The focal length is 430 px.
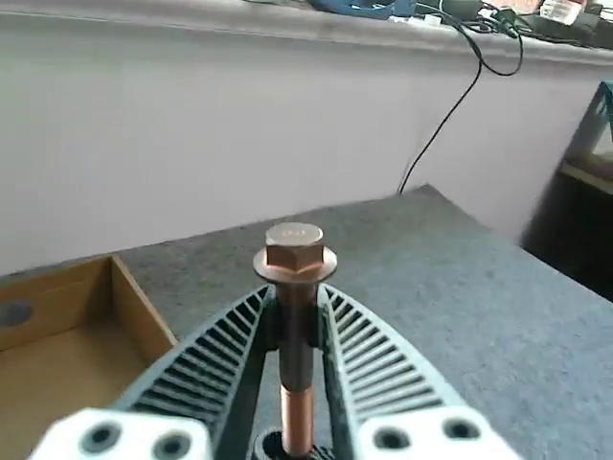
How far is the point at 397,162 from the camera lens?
65.1 centimetres

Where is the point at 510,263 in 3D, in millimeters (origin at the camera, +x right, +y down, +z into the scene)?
(274, 45, 581)

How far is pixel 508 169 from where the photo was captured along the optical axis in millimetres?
857

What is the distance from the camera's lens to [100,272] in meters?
0.35

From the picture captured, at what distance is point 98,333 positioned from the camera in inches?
14.28

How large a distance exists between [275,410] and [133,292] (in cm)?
14.0

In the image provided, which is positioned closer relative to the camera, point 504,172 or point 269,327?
point 269,327

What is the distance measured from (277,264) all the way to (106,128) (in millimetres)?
336

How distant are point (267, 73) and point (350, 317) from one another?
39.5 cm

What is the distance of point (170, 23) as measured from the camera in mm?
358

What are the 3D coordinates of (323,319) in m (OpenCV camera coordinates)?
(0.004, 0.022, 0.104)

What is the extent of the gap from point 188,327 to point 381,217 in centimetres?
34.2

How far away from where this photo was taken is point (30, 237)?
1.291 ft

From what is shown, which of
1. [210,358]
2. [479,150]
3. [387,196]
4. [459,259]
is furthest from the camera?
[479,150]

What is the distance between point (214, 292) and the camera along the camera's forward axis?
427 millimetres

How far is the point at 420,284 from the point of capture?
50.8cm

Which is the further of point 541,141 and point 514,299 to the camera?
point 541,141

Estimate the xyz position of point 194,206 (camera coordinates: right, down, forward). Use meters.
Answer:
(-0.124, -0.026, 0.480)

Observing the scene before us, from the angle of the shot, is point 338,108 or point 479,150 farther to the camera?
point 479,150

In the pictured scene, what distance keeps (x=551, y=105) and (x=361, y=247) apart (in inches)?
21.48

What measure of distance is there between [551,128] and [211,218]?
2.400ft

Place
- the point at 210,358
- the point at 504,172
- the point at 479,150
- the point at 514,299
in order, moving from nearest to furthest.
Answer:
1. the point at 210,358
2. the point at 514,299
3. the point at 479,150
4. the point at 504,172

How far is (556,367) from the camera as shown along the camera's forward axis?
1.408ft
